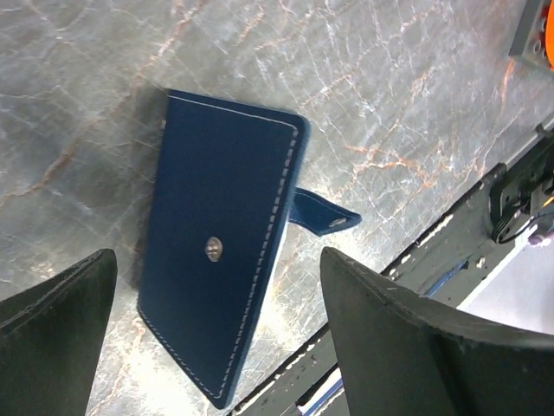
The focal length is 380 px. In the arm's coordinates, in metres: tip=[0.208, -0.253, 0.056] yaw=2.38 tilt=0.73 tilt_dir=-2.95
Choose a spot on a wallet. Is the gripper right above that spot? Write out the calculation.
Wallet: pixel (227, 199)
Where the gripper would land: (216, 255)
Gap right in the picture ≈ 0.003 m
Gap up in the picture ≈ 0.025 m
Picture right, in the arm's axes = (cos(yaw), sin(yaw)) = (cos(2.38), sin(2.38)) = (-0.724, 0.690)
Picture up, in the arm's axes = (-sin(yaw), cos(yaw)) = (-0.690, -0.724)
Move = gap right · picture right + gap up · picture up = 0.003 · (-0.724, 0.690) + 0.025 · (-0.690, -0.724) = (-0.019, -0.016) m
Goal = tip + move = (0.208, -0.253) + (-0.019, -0.016) = (0.189, -0.269) m
Length of the move = √((-0.019)² + (-0.016)²) = 0.025 m
Lined up (within 0.02 m)? 0.025 ≥ 0.02, so no
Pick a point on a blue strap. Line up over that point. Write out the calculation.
Blue strap: pixel (316, 214)
Where the gripper would land: (216, 255)
Gap right in the picture ≈ 0.067 m
Gap up in the picture ≈ 0.003 m
Picture right, in the arm's axes = (cos(yaw), sin(yaw)) = (cos(2.38), sin(2.38)) = (-0.724, 0.690)
Picture up, in the arm's axes = (-sin(yaw), cos(yaw)) = (-0.690, -0.724)
Move = gap right · picture right + gap up · picture up = 0.067 · (-0.724, 0.690) + 0.003 · (-0.690, -0.724) = (-0.051, 0.044) m
Goal = tip + move = (0.208, -0.253) + (-0.051, 0.044) = (0.157, -0.209) m
Length of the move = √((-0.051)² + 0.044²) = 0.067 m
Already lined up (within 0.02 m)? 0.067 ≥ 0.02, so no
